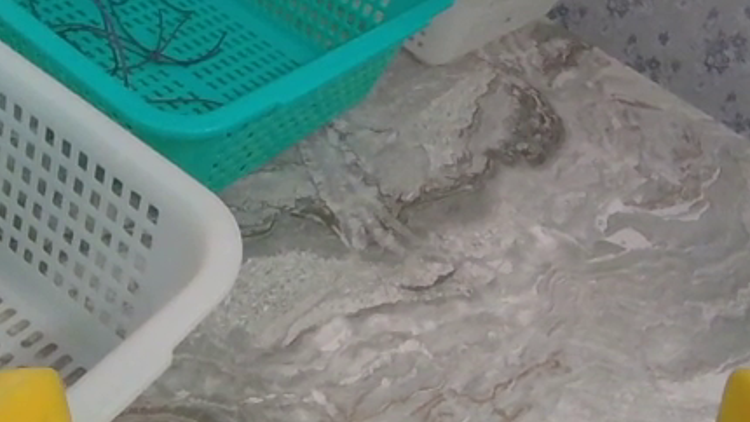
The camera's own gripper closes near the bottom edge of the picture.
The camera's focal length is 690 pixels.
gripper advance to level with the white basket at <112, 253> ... 18.1 cm
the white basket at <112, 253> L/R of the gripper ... left
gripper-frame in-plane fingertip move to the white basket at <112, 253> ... left: 12.2 cm, then down: 9.9 cm
